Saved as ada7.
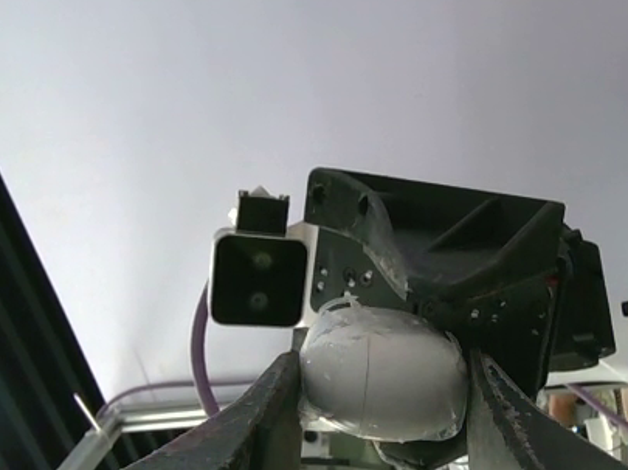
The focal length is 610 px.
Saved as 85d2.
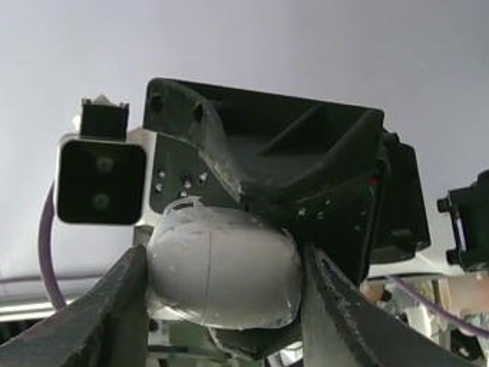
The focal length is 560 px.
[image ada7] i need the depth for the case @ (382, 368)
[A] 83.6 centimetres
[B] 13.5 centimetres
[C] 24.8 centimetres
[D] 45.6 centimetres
[B] 13.5 centimetres
